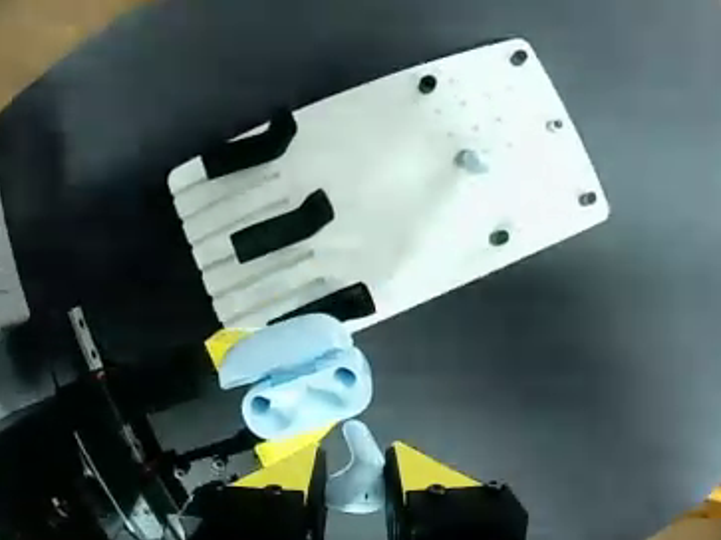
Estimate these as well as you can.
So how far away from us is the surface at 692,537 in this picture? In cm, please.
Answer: 90.7 cm
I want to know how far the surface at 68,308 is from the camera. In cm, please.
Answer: 28.9 cm
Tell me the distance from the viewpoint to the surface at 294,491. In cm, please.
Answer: 8.5 cm
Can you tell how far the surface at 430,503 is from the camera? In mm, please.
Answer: 81 mm
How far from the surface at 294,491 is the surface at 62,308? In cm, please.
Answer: 31.4 cm
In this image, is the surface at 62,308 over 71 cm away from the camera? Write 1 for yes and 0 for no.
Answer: 0
